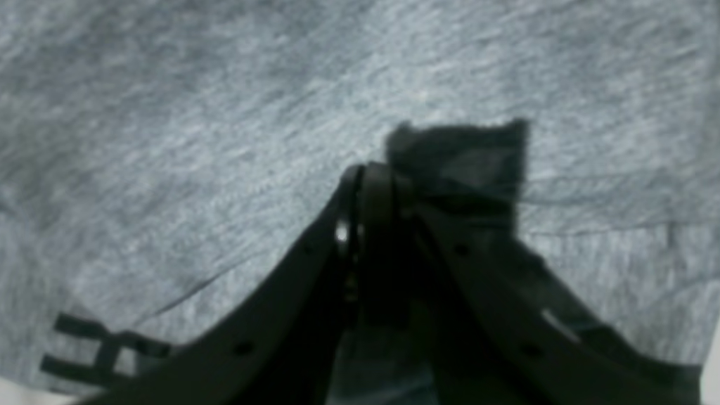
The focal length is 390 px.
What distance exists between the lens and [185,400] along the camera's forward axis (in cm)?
5.0

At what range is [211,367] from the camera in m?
0.056

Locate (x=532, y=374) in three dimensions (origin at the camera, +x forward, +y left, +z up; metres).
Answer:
(0.052, -0.024, -0.024)

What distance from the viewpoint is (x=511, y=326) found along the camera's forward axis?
0.062 m

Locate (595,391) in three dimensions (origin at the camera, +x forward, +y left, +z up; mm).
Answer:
(49, -31, -25)

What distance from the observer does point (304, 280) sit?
75 mm

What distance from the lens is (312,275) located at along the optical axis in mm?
76

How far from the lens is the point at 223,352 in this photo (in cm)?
5.9

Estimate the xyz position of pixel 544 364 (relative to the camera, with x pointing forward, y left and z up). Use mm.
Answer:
(53, -27, -23)

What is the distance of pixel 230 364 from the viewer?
5.6 cm

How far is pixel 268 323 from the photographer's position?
65 mm

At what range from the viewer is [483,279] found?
0.239ft
